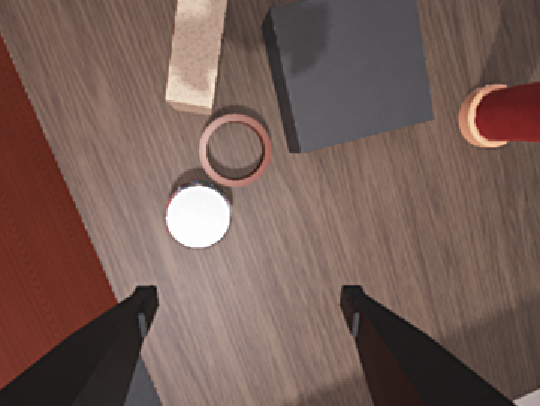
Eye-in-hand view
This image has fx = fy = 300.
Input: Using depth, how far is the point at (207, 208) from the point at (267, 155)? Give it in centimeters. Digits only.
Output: 10.3
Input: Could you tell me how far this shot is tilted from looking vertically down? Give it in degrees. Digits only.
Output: 16
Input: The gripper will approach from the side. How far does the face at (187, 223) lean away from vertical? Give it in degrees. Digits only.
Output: 90
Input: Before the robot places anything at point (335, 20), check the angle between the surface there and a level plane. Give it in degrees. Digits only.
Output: 0
